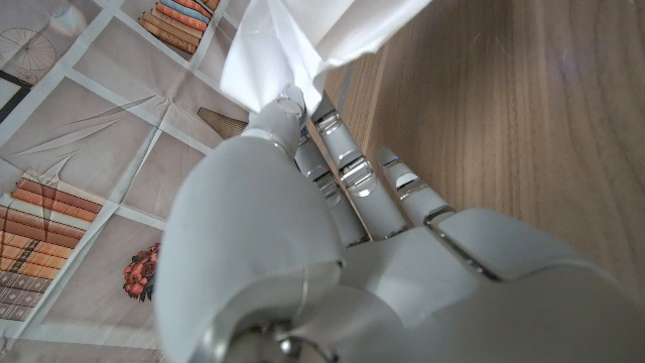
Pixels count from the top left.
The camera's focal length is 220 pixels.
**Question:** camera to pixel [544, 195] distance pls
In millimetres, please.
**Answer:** 152

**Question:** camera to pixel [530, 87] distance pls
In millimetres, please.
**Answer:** 183

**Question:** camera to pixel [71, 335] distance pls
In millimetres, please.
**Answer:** 356

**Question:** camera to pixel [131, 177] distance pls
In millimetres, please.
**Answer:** 429

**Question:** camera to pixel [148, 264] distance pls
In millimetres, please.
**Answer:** 429

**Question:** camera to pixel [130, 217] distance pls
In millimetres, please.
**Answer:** 421

